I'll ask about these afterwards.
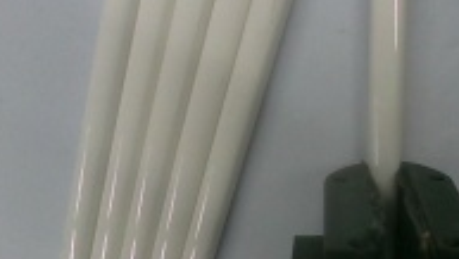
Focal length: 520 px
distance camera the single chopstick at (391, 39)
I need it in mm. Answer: I'd say 101 mm.
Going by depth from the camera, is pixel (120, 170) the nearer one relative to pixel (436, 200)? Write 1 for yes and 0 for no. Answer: 0
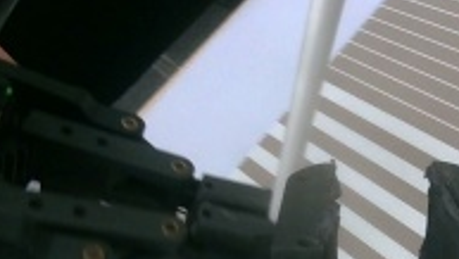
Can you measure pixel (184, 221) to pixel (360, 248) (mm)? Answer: That's roughly 168 mm.
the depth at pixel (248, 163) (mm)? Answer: Around 382 mm.
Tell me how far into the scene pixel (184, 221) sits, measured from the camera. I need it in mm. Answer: Estimated at 161 mm.
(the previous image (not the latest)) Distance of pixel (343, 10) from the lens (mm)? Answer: 103 mm or so.
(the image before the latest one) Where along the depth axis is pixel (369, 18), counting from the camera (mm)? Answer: About 102 mm from the camera.
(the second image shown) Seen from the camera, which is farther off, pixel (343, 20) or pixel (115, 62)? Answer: I think pixel (115, 62).
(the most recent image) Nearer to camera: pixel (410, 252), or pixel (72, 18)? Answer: The nearer one is pixel (410, 252).
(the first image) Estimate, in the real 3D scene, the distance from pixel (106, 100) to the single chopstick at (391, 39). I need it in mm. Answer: roughly 60 mm
